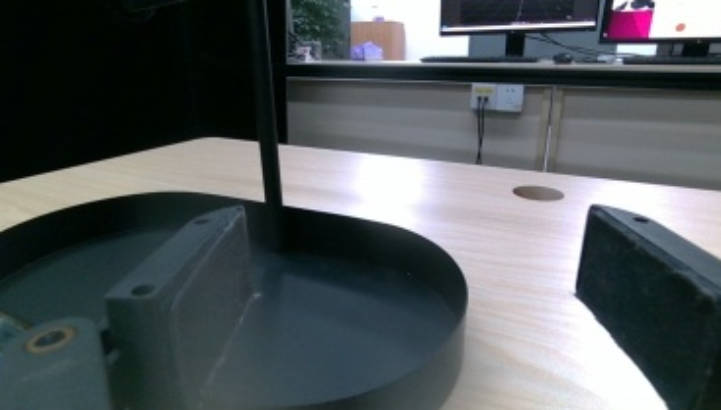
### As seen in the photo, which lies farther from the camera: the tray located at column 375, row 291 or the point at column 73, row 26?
point at column 73, row 26

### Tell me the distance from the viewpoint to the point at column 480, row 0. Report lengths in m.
1.642

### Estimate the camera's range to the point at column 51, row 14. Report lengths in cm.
88.3

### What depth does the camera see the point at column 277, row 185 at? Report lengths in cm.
28.4

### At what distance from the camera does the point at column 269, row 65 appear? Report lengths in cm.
26.7

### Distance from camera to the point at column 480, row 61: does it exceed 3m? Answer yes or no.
no

